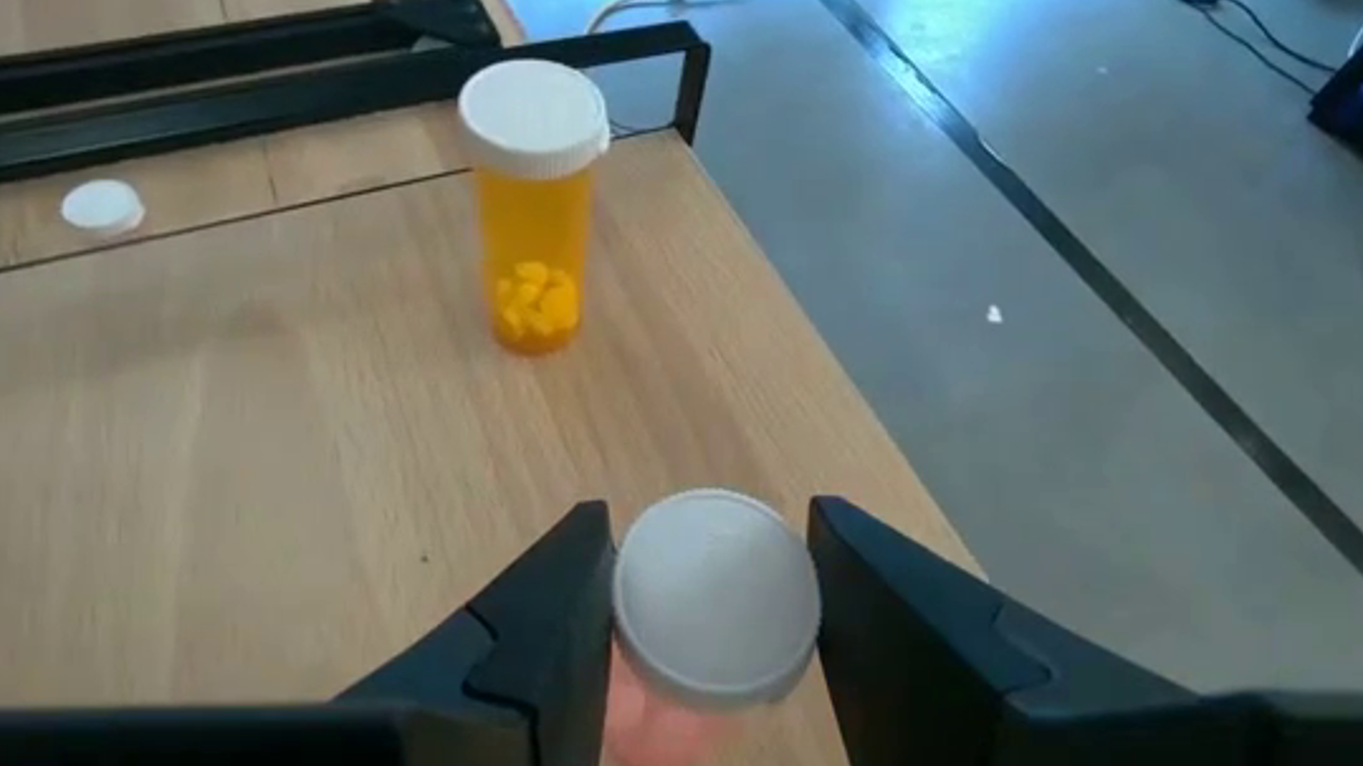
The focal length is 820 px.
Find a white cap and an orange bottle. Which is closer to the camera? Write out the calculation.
White cap: pixel (716, 595), depth ≈ 9.5 cm
Orange bottle: pixel (532, 104), depth ≈ 14.6 cm
Depths: 9.5 < 14.6
Answer: white cap
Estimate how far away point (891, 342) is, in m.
1.50
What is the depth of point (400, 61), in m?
0.45
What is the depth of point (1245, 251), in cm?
174.8
